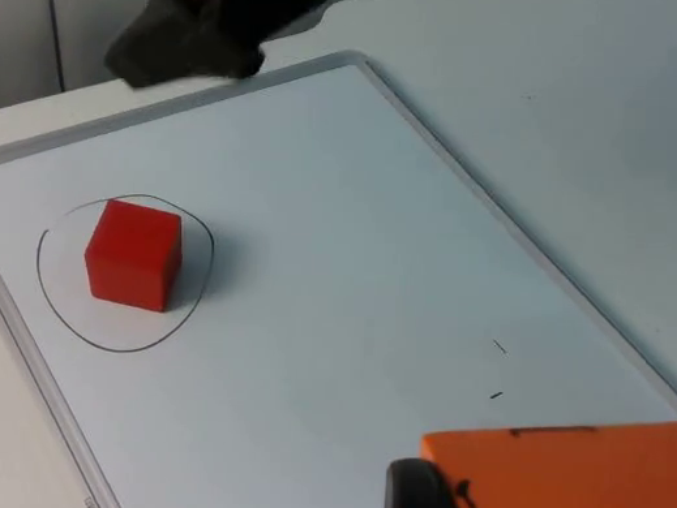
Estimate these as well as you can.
As for the point at x=330, y=106 and the point at x=438, y=26, the farther away is the point at x=438, y=26.
Going straight from the point at x=12, y=64 to the white bench at x=624, y=68 covers 58.5 centimetres.
When the point at x=116, y=116 and the white bench at x=624, y=68 are compared by camera distance, the farther is the white bench at x=624, y=68.
